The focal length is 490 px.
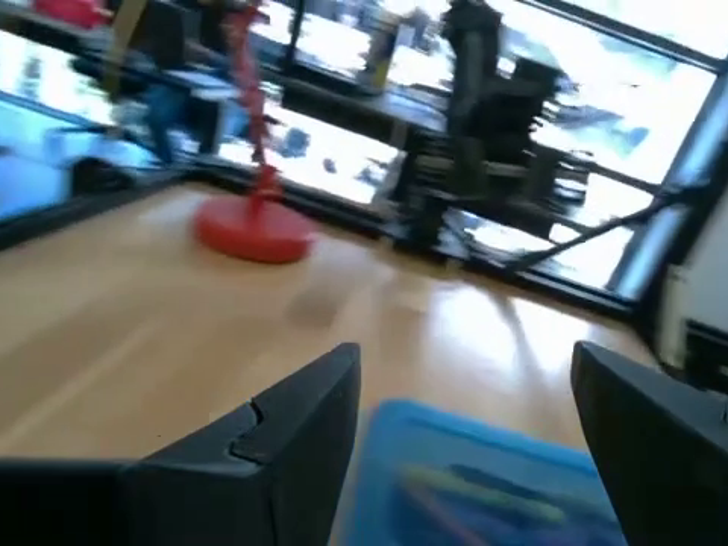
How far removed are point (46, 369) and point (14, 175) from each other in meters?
2.968

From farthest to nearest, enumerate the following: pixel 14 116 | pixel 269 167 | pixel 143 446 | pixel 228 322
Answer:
pixel 14 116 → pixel 269 167 → pixel 228 322 → pixel 143 446

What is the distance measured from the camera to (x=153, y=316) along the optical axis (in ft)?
1.392

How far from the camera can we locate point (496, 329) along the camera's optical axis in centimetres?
58.8

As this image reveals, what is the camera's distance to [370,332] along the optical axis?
1.634 ft

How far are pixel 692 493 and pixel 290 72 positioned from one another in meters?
1.181

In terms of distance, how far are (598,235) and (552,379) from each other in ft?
1.069

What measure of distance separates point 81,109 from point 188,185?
10.424 feet

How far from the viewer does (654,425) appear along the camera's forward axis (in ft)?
0.229

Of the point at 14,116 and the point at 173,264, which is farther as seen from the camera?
the point at 14,116

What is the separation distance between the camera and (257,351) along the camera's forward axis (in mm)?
421

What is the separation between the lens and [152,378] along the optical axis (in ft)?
1.173

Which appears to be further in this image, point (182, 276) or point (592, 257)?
point (592, 257)

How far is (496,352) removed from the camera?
0.534 m

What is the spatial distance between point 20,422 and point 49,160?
10.867 ft

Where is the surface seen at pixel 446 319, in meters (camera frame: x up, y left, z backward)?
(-0.055, -0.098, -0.575)

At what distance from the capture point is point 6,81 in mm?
3360

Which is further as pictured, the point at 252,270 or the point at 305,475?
the point at 252,270

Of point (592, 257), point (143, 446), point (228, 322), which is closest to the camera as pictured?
point (143, 446)

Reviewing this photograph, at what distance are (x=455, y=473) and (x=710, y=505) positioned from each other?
0.999 feet

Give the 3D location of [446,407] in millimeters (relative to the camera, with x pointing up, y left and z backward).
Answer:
(-116, -72, -417)

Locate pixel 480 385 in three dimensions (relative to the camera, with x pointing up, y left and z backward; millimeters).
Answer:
(-109, -112, -462)

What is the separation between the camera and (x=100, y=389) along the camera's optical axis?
336 mm
